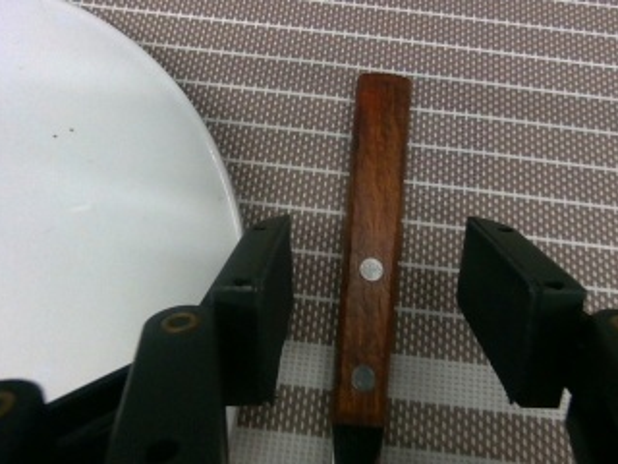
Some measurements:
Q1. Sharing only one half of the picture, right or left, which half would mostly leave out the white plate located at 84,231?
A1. right

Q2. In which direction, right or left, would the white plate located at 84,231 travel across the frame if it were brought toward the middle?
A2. right

